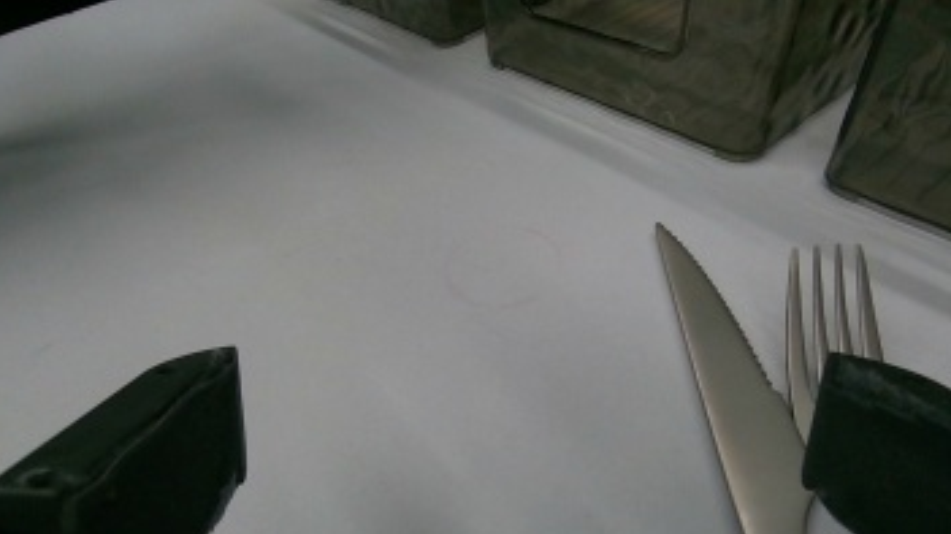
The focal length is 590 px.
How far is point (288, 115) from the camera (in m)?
0.30
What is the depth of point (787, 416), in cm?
15.0
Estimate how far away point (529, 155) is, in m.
0.24
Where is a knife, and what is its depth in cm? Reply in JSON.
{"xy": [749, 413], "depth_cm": 15.3}
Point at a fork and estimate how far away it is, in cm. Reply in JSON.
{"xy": [803, 372], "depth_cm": 15.8}
